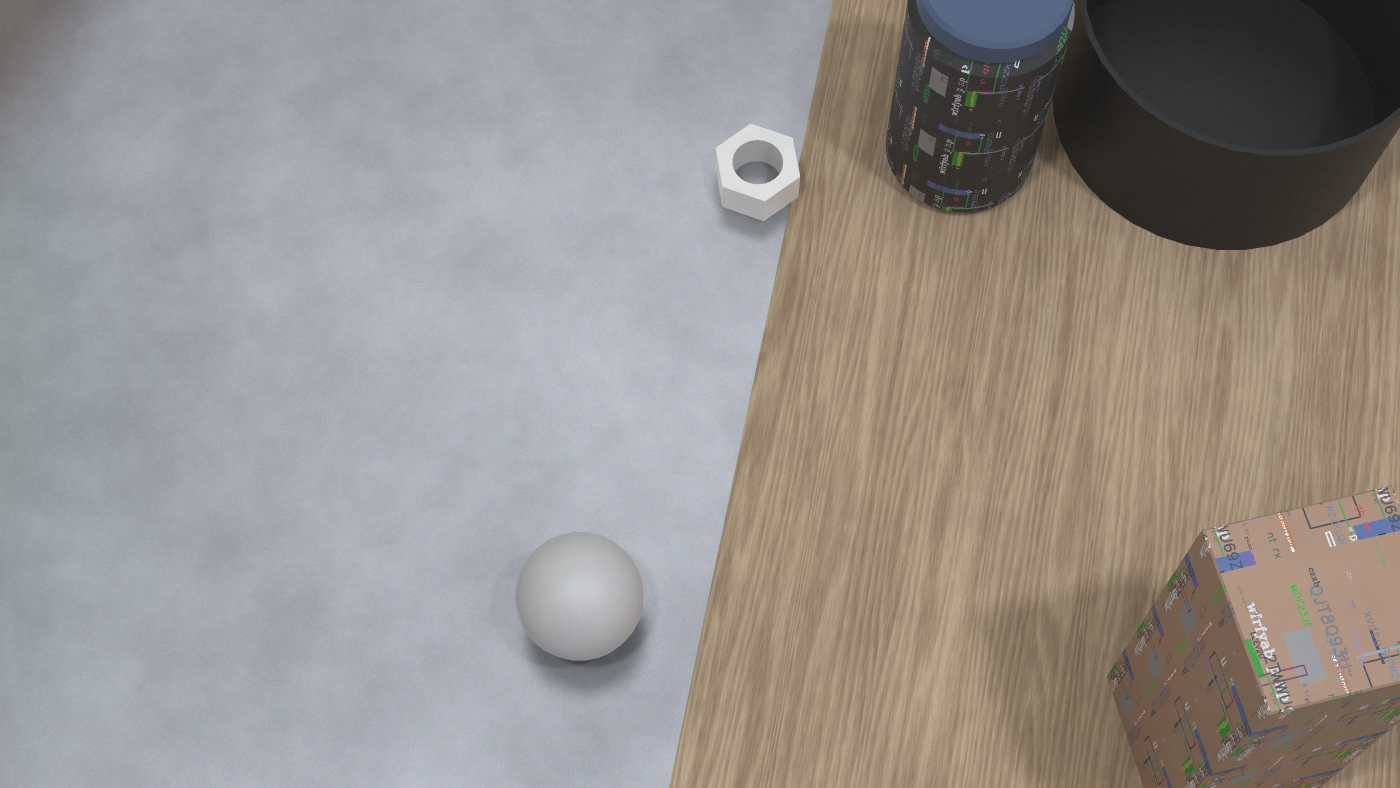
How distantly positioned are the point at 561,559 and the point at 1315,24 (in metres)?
0.49

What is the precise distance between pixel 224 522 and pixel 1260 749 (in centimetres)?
47.3

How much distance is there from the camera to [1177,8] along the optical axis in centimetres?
105.5

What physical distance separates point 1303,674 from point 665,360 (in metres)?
0.37

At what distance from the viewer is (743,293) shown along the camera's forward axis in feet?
3.26

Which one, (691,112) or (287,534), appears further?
(691,112)

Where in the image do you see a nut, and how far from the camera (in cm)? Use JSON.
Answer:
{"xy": [762, 151], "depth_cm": 101.3}

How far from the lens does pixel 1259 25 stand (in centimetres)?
105.0

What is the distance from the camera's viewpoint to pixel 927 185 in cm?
99.1

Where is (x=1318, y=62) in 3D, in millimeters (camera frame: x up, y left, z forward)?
(169, -316, 1041)

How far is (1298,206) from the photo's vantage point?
965 mm

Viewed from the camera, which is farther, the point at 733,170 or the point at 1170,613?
the point at 733,170

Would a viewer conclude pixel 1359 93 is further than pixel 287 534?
Yes

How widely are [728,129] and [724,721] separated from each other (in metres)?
0.31

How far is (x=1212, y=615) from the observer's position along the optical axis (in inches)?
29.45

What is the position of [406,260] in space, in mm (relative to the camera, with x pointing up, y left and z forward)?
(66, 144, 1001)

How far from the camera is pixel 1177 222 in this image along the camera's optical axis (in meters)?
0.99

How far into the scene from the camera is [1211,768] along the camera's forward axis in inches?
31.10
